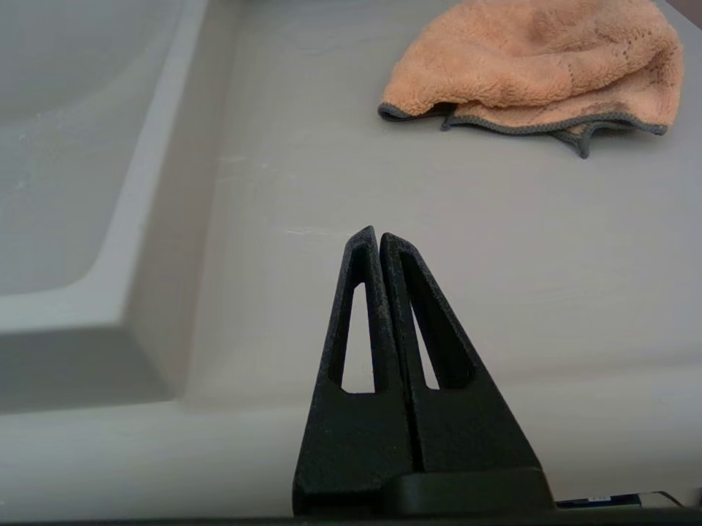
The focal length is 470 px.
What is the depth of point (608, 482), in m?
0.18
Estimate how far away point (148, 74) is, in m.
0.36
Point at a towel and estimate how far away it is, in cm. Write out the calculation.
Position in the image: (562, 68)
Edges: (390, 78), (681, 78)
Apparent size = 681 - 390 = 291 px
Physical size ≈ 16.7 cm
Distance from the camera = focal length * physical size / apparent size = 470 * 16.7 / 291 = 27.0 cm
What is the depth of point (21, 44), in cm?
36.9
